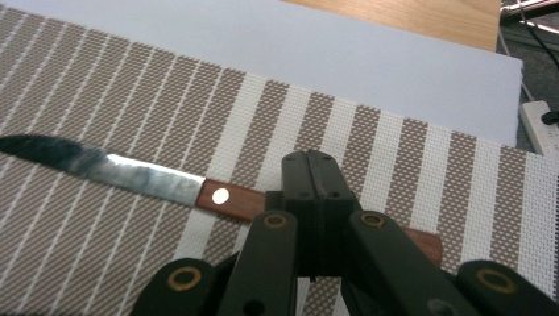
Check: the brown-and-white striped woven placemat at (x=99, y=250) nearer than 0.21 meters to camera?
yes

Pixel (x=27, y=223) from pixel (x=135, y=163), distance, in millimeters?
roughly 51 millimeters

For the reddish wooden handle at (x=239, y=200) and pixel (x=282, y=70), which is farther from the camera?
Pixel (x=282, y=70), I'd say.

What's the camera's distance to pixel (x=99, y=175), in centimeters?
The depth is 12.7 centimeters.

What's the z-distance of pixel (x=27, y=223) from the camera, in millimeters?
122 millimeters.

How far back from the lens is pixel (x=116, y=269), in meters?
Estimated at 0.117 meters.

